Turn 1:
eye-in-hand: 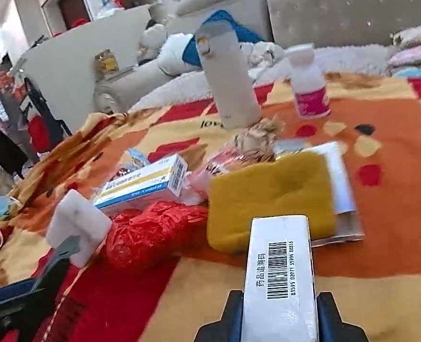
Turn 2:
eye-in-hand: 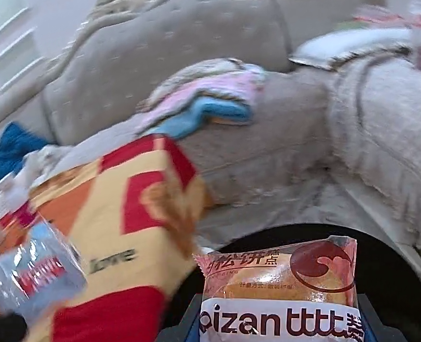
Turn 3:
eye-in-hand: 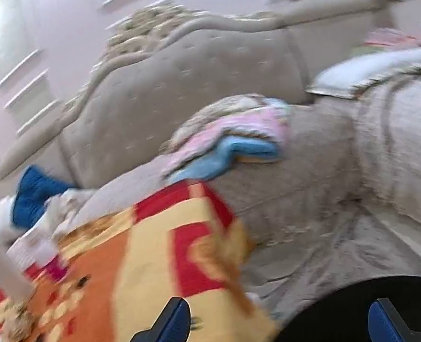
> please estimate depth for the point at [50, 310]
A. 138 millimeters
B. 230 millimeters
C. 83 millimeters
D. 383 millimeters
D. 383 millimeters
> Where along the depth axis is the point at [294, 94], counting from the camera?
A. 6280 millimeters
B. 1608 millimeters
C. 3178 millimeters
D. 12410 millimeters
B. 1608 millimeters
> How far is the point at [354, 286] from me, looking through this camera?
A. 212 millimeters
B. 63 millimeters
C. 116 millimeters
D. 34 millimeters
A. 212 millimeters
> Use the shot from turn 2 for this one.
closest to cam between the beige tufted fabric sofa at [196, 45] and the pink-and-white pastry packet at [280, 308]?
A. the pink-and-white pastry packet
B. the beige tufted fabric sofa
A. the pink-and-white pastry packet
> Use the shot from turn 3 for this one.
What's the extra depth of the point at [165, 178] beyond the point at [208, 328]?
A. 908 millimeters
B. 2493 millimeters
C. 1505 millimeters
A. 908 millimeters
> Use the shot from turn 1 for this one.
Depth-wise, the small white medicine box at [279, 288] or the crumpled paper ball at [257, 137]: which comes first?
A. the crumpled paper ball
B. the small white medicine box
B. the small white medicine box
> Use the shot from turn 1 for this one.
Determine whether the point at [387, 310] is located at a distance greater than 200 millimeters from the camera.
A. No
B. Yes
A. No
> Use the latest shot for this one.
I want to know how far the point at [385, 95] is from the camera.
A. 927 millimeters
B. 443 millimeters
A. 927 millimeters
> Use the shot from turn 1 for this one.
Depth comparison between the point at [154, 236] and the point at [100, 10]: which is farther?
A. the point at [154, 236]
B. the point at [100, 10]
B. the point at [100, 10]
